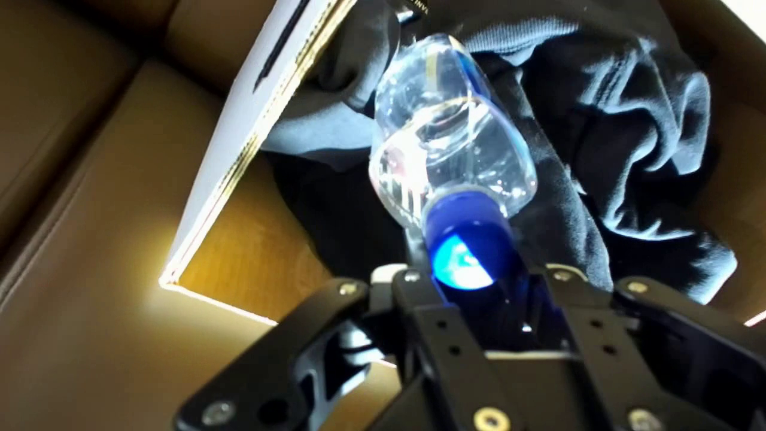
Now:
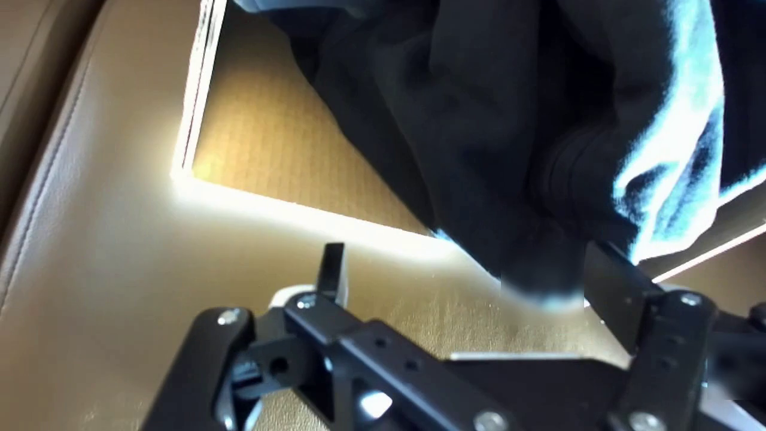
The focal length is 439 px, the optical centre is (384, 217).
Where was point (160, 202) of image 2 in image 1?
[133, 305]
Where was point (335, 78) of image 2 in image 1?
[313, 207]
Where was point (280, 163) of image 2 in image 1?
[257, 278]
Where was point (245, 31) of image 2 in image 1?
hidden
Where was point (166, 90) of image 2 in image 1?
[157, 201]
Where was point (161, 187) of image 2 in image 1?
[138, 291]
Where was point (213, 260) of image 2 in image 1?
[177, 368]
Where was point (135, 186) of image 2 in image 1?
[112, 288]
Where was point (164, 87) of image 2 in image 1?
[156, 198]
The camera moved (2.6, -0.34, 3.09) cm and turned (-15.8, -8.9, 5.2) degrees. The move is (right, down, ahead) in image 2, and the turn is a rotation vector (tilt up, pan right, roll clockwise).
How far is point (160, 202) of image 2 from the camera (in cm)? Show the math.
Same point in image 1: (133, 305)
Lens distortion: small
Without the rotation = (133, 305) rotated by (15.8, 8.9, -5.2) degrees = (224, 198)
Parallax in x = 224 - 160 = 64 px
Pixels from centre = 224 - 384 = -160 px
Depth = (focal length * move right - pixels from centre * move ahead) / parallax = (439 * 2.6 - (-160) * 3.09) / 64 = (1141.4 - (-494.4)) / 64 = 1635.8 / 64 = 25.6 cm
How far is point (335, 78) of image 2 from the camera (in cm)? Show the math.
Same point in image 1: (313, 207)
Lens distortion: small
Without the rotation = (313, 207) rotated by (15.8, 8.9, -5.2) degrees = (374, 87)
Parallax in x = 374 - 335 = 39 px
Pixels from centre = 374 - 384 = -10 px
Depth = (focal length * move right - pixels from centre * move ahead) / parallax = (439 * 2.6 - (-10) * 3.09) / 39 = (1141.4 - (-30.9)) / 39 = 1172.3 / 39 = 30.1 cm
